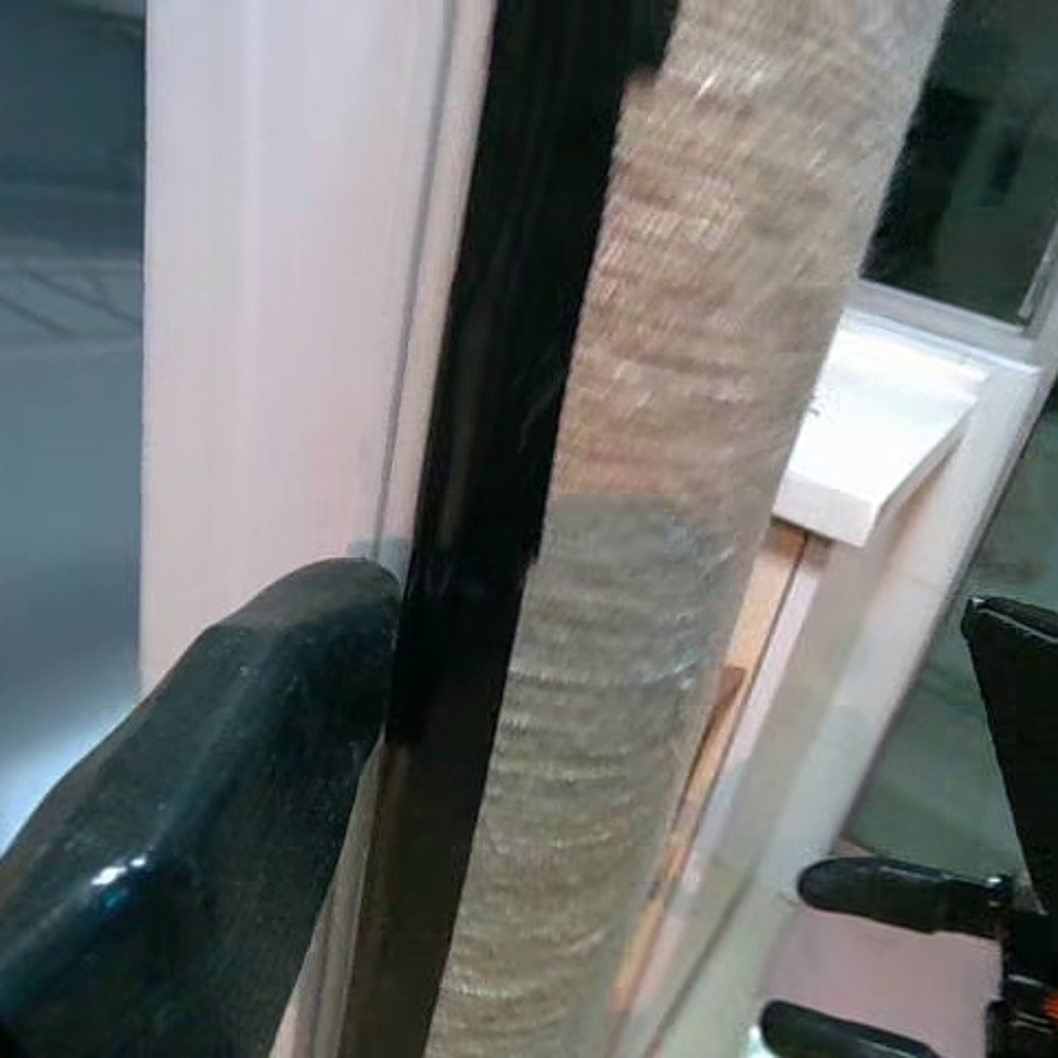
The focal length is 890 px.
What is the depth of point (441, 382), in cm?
8.3
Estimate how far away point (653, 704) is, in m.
0.108
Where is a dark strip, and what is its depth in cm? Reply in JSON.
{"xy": [560, 56], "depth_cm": 7.1}
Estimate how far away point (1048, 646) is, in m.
0.086
